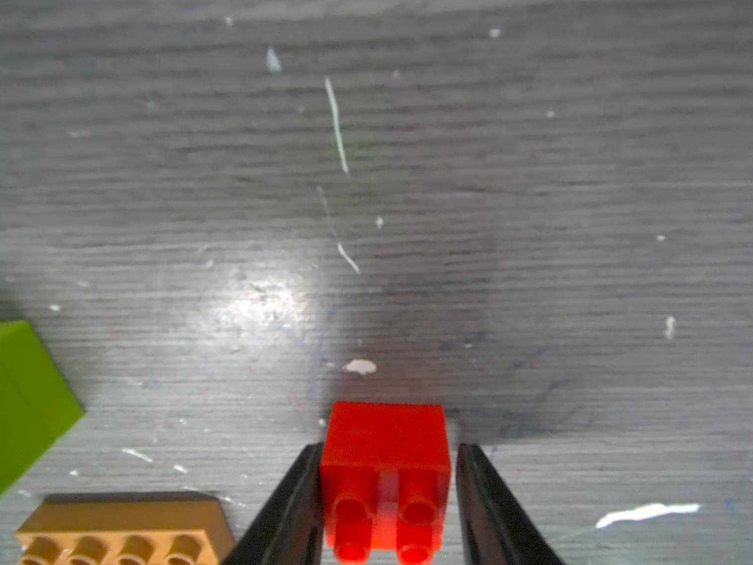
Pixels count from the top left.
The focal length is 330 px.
Cam view up-or-down from the tool axis for the brown lego brick at pixel (111, 533): Down
hand lateral shift for the brown lego brick at pixel (111, 533): Left: 3.7 in
jaw tip to the small red lego brick at pixel (384, 463) distance: 0.8 in
